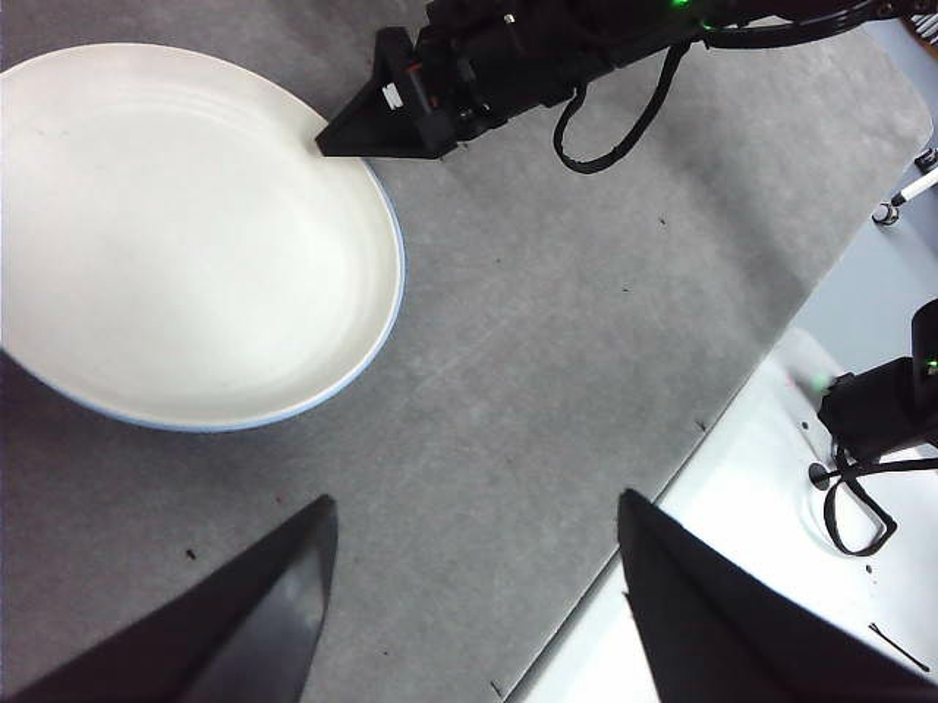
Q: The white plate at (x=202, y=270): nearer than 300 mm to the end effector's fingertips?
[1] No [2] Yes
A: 2
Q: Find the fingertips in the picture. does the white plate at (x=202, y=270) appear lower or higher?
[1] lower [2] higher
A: 2
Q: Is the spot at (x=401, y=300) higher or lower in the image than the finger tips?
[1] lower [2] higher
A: 2
